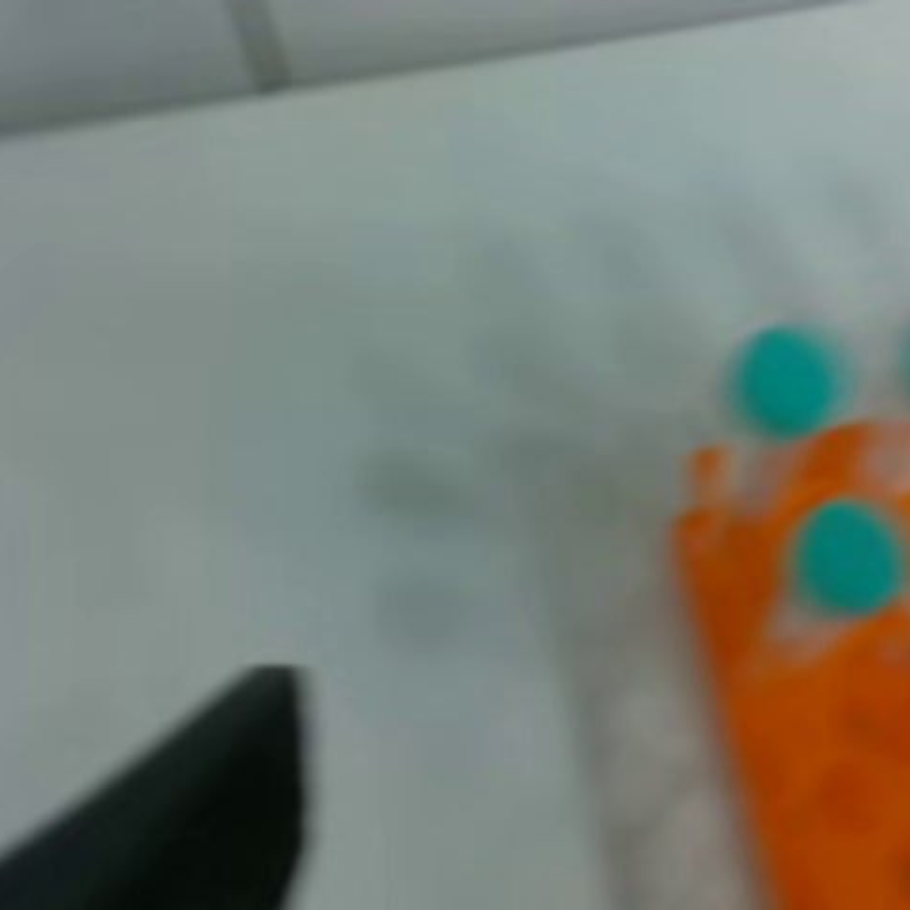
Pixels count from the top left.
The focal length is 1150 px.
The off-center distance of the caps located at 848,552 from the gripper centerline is 4 centimetres to the right.
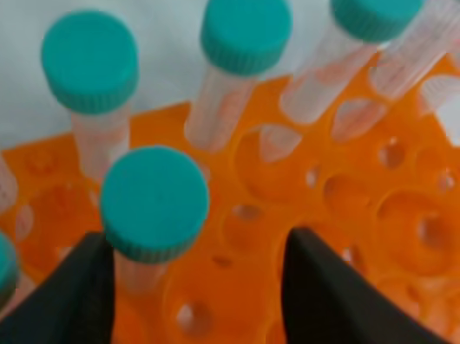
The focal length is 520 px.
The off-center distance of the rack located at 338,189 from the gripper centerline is 5 centimetres to the right.
